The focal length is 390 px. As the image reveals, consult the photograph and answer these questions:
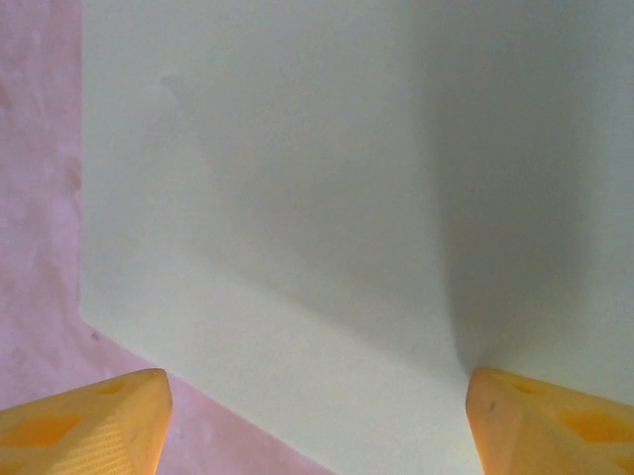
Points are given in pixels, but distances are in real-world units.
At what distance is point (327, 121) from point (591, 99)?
0.186ft

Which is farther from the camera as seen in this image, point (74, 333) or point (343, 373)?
point (74, 333)

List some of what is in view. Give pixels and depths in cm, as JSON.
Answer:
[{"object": "paper", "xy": [296, 197], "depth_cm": 10.9}]

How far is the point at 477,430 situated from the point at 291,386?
0.057 meters

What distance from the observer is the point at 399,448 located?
0.109 m

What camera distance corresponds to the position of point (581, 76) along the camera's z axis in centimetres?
7.4

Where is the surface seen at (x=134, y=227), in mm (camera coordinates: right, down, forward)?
(-68, -5, 145)

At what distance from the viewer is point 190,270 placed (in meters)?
0.135

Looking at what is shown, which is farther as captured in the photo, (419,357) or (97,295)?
(97,295)

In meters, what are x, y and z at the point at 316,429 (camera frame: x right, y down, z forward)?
(0.000, 0.059, 0.122)

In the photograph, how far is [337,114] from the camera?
99mm

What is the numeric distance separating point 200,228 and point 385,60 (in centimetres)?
7.6

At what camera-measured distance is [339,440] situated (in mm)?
118

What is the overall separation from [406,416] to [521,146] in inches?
2.92

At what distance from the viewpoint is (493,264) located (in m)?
0.088

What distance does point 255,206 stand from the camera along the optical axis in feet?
0.382

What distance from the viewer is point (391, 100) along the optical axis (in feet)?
0.301

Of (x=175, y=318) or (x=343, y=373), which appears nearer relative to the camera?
(x=343, y=373)
